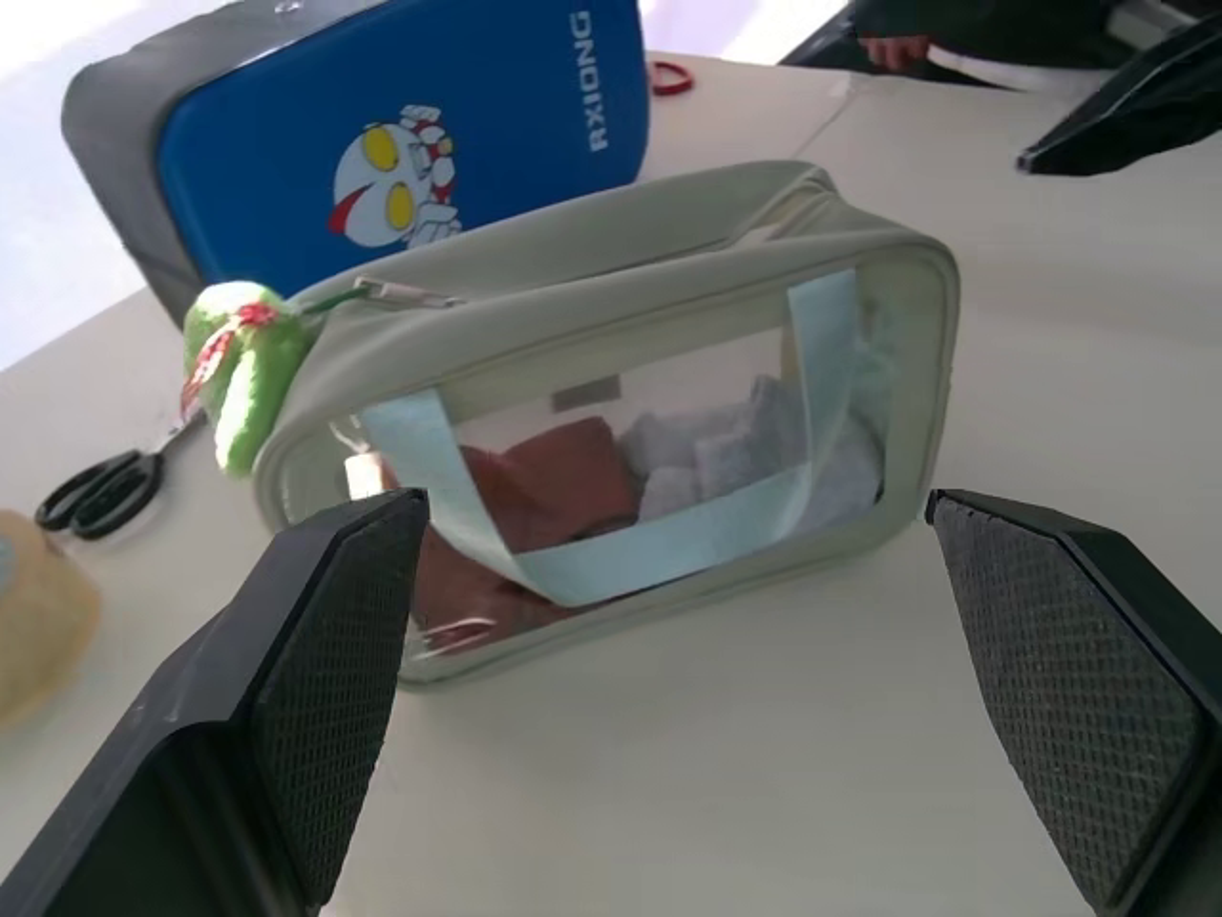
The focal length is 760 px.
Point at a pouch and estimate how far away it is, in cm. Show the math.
Position in the image: (527, 383)
Edge pixels: (267, 515), (956, 303)
Span in the image = √((956 − 267)² + (515 − 303)²) = 721 px
True span ≈ 24.8 cm
Depth = focal length × true span ÷ span in the image = 760 × 24.8 ÷ 721 = 26.1 cm
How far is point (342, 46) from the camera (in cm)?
37.8
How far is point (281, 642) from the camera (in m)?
0.064
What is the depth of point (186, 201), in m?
0.352
